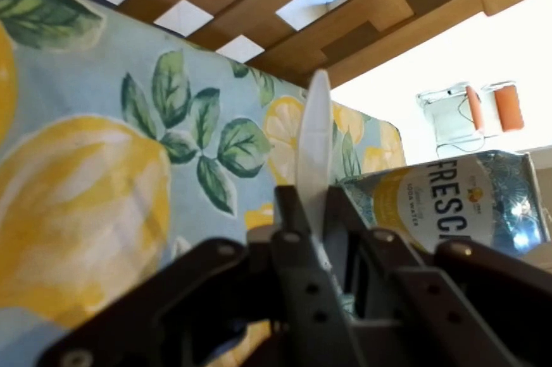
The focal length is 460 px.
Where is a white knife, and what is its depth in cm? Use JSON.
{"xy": [314, 138], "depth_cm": 16.1}
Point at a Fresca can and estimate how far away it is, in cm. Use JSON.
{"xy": [439, 201], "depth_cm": 27.7}
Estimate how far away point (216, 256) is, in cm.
11.7
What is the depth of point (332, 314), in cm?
9.0
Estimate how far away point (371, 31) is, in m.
0.336
